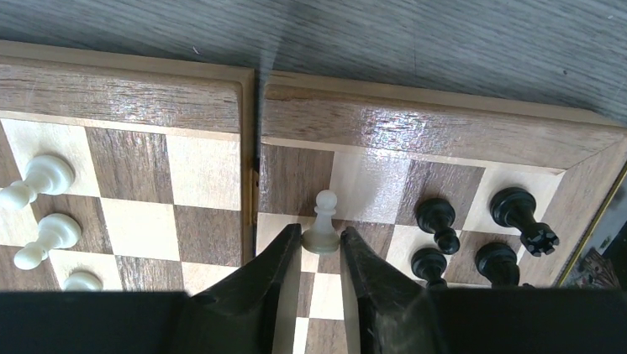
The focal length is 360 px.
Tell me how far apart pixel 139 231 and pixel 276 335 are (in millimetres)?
109

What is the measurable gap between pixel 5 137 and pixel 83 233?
0.047 m

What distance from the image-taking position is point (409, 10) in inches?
5.42

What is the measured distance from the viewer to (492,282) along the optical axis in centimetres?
14.9

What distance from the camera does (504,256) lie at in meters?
0.153

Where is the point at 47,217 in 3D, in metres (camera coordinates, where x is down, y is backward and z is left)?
(0.017, -0.151, 0.109)

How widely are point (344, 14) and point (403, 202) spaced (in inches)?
3.04

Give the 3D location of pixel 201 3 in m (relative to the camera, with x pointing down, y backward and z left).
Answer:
(-0.065, -0.139, 0.042)

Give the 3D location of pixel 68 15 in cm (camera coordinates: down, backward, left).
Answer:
(-6.2, -14.2, 9.3)

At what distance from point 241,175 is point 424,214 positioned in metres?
0.074

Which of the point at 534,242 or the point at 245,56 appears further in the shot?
the point at 245,56

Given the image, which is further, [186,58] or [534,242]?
[186,58]

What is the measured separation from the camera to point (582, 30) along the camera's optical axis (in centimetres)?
13.9

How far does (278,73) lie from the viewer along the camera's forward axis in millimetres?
143

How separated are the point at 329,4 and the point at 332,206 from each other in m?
0.077

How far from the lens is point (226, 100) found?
12.8 centimetres

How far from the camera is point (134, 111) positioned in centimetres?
13.1

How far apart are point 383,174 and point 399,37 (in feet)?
0.177

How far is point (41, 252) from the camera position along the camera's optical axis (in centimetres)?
14.2

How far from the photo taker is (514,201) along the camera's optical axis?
140mm
